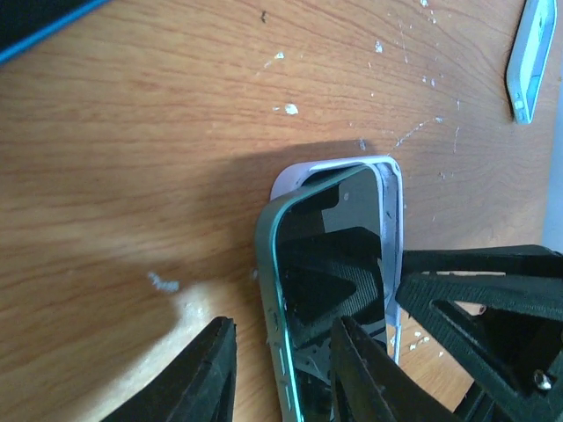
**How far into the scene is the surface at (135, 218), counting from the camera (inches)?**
3.5

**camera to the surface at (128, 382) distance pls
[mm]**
92

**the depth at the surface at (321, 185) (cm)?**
11.4

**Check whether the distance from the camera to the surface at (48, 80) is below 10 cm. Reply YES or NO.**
YES

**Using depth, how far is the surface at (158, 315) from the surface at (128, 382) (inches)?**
0.7

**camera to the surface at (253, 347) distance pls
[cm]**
12.3

